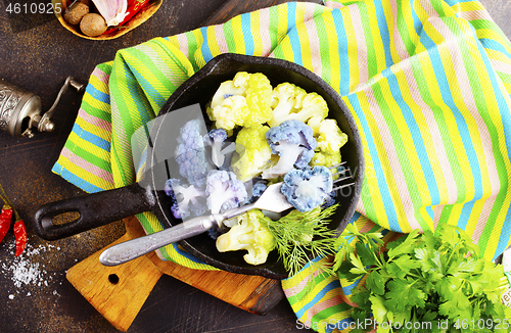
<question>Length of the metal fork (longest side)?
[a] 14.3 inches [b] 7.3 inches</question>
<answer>b</answer>
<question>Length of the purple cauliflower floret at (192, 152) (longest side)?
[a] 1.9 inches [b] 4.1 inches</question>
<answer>a</answer>
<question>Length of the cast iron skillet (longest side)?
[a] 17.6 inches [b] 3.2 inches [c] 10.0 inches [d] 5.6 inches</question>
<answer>c</answer>
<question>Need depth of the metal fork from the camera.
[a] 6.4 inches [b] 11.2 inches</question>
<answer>b</answer>
